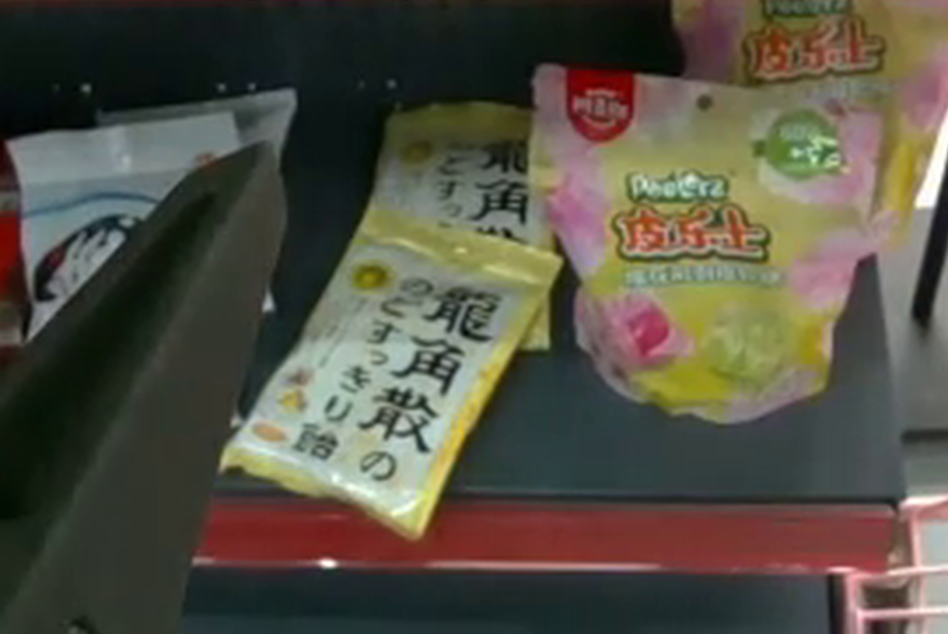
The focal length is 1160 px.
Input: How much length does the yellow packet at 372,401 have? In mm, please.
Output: Best guess, 182 mm.
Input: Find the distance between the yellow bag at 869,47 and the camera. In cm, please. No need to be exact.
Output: Roughly 65 cm.
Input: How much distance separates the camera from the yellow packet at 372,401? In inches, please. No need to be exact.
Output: The camera is 26 in from the yellow packet at 372,401.
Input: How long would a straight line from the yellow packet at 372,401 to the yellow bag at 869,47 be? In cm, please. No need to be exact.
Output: approx 34 cm
